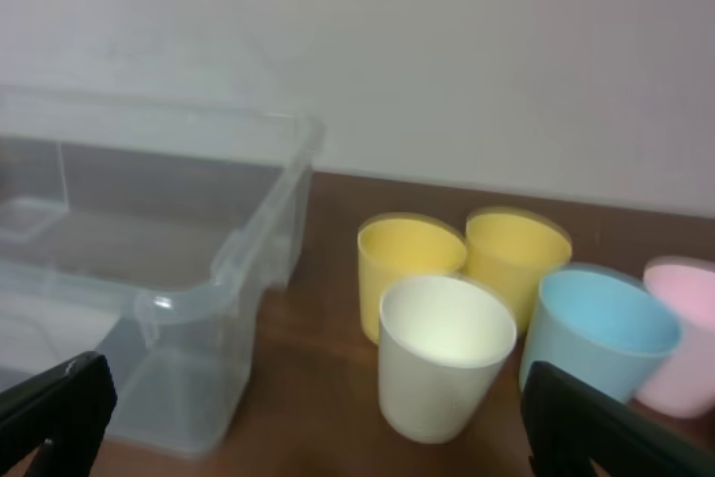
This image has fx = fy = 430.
**Question:** Robot self-check: advance 20 cm in gripper direction; still short of the light blue bowl near [584, 335]?
**Answer:** No.

**Question:** distance left right from fingers to the container near [113, 243]?
**Answer:** I'd say 19.9 cm to the left.

**Question:** Please report the left/right offset of the light blue bowl near [584, 335] from the gripper.
**Answer:** 14.9 cm to the right to line up with the light blue bowl near [584, 335].

**Question:** What is the forward (approach-axis) distance from the jaw tips to the container near [113, 243]?
**Answer:** 31.1 cm or so.

